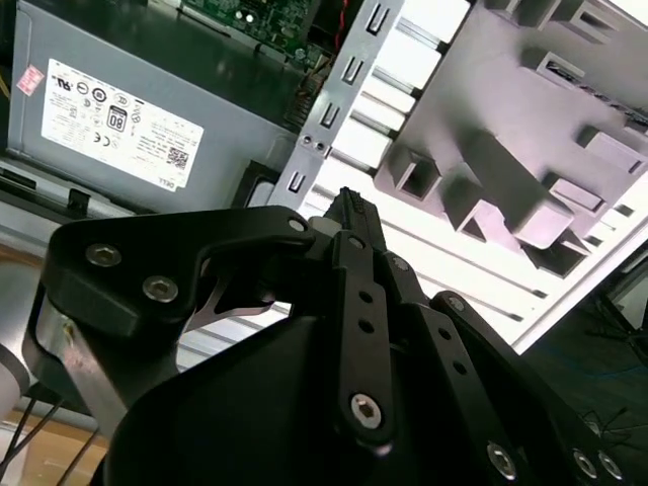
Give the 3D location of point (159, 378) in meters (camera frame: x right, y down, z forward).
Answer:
(-0.030, 0.025, 0.073)

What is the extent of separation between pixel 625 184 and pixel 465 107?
6.82 inches

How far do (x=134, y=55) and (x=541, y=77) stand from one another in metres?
0.302

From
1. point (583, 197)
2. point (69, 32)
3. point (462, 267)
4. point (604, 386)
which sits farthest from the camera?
point (604, 386)

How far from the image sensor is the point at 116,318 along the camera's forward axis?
0.233 feet

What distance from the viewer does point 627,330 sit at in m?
1.127

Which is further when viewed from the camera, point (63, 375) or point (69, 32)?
point (69, 32)

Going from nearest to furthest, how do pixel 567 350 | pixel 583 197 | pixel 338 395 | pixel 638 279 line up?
pixel 338 395
pixel 583 197
pixel 638 279
pixel 567 350

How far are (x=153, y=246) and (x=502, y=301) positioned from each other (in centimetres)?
44.6

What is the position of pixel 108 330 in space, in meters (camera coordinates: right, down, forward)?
(-0.039, 0.017, 0.073)

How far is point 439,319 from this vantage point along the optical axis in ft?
0.337

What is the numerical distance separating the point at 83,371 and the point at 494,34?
13.63 inches

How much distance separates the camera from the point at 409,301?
0.366 ft

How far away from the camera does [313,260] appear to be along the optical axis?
0.381 feet

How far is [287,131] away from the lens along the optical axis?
0.665 ft

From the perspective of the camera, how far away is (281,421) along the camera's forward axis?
65 mm

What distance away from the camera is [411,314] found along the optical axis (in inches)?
4.08

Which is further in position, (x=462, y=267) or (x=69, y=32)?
(x=462, y=267)

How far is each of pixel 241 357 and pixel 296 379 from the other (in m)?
0.011

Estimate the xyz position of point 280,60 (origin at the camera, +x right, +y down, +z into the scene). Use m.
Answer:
(-0.034, -0.145, 0.323)

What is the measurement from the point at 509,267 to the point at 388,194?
16.3 centimetres

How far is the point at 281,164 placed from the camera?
0.210 m

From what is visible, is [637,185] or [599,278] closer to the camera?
[637,185]
